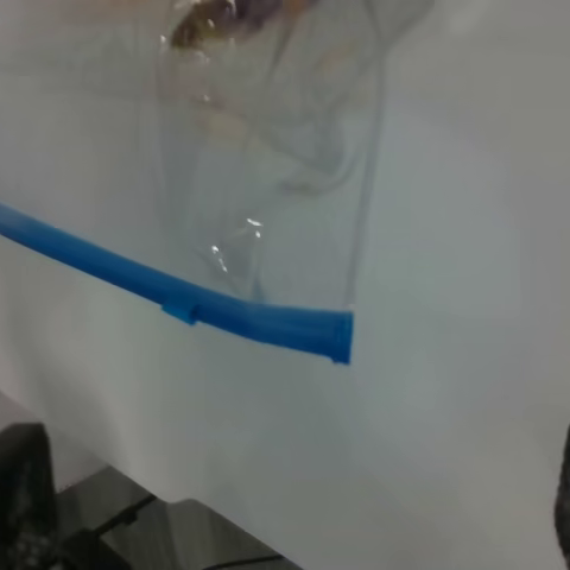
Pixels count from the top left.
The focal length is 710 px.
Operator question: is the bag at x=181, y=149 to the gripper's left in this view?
Yes
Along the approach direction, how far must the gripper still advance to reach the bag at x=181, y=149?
About 26.2 centimeters
